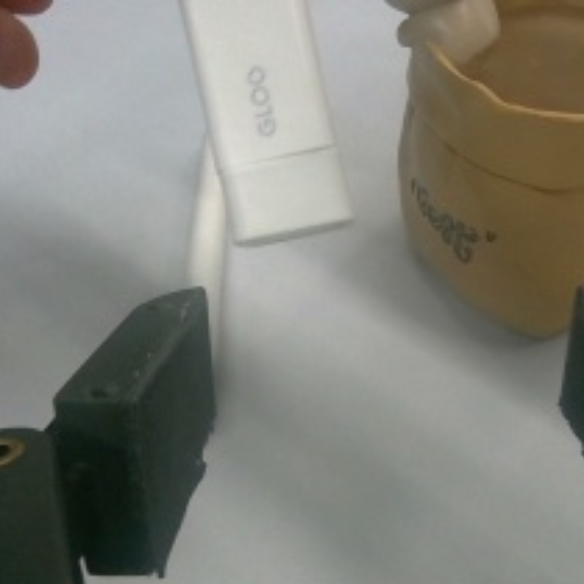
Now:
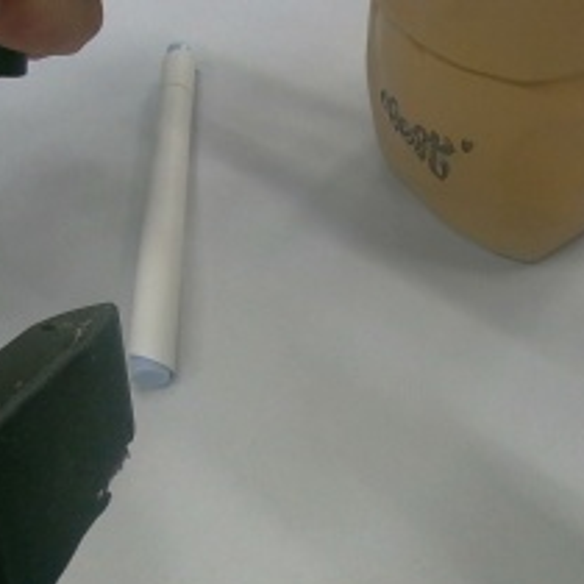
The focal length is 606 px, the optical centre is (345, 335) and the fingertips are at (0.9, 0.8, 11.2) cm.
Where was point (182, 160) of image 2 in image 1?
[219, 232]
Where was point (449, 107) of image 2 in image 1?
[477, 203]
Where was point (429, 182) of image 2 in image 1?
[453, 263]
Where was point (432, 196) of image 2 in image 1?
[454, 275]
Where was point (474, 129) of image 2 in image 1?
[498, 223]
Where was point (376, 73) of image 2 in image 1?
[408, 165]
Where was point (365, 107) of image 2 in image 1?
[394, 188]
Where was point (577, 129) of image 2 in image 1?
out of view
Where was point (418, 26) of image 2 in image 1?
[452, 133]
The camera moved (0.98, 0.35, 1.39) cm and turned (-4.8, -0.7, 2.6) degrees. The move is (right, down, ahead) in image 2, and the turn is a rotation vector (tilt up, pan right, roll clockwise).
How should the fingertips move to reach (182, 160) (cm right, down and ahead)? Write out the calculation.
Match in image 1: (219, 232)
Lens distortion: small
Corrected for the turn = (219, 232) rotated by (4.8, 0.7, -2.6) degrees = (219, 185)
Shift in x = 219 − 182 = 37 px
Pixels from centre = 219 − 345 = -126 px
Depth = (focal length × move right − pixels from centre × move ahead) / shift = (606 × 0.98 − (-126) × 1.39) / 37 = (593.88 − (-175.14)) / 37 = 769.02 / 37 = 20.8 cm
Right of the camera = (x − centre x) × depth / focal length = (182 − 345) × 20.8 / 606 = -5.6 cm
Down from the camera = (y − centre y) × depth / focal length = (160 − 335) × 20.8 / 606 = -6.0 cm
Offset = (right, down, depth) − fingertips = (-5.6, -6.0, 20.8) − (0.9, 0.8, 11.2) = (-6.5, -6.8, 9.6) cm
Is that point where the fingertips would close? no
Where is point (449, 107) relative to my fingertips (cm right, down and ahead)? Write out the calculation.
Match in image 1: (477, 203)
Lens distortion: small
Corrected for the turn = (477, 203) rotated by (4.8, 0.7, -2.6) degrees = (480, 142)
Shift in y = 142 − 107 = 35 px
Pixels from centre = 142 − 335 = -193 px
Depth = (focal length × move down − pixels from centre × move ahead) / shift = (606 × 0.35 − (-193) × 1.39) / 35 = (212.1 − (-268.27)) / 35 = 480.37 / 35 = 13.7 cm
Right of the camera = (x − centre x) × depth / focal length = (449 − 345) × 13.7 / 606 = 2.4 cm
Down from the camera = (y − centre y) × depth / focal length = (107 − 335) × 13.7 / 606 = -5.2 cm
Offset = (right, down, depth) − fingertips = (2.4, -5.2, 13.7) − (0.9, 0.8, 11.2) = (1.5, -6.0, 2.5) cm
Is that point where the fingertips would close? no
